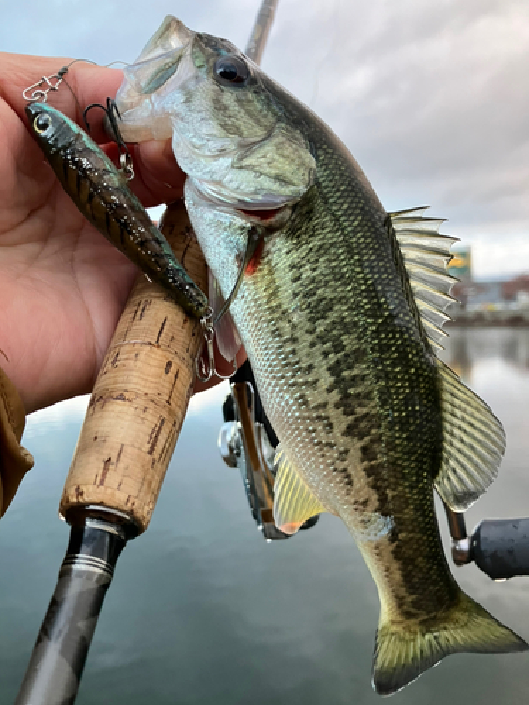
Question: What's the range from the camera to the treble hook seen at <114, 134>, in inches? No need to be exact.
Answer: 8 inches

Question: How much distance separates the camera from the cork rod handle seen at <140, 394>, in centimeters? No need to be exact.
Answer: 17 centimeters

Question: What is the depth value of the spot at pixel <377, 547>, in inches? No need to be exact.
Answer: 7 inches

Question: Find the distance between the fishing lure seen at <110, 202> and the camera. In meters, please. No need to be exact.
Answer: 0.18 meters

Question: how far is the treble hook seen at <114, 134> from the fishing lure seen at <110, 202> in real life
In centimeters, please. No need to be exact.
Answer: 3 centimeters

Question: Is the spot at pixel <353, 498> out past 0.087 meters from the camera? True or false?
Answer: True

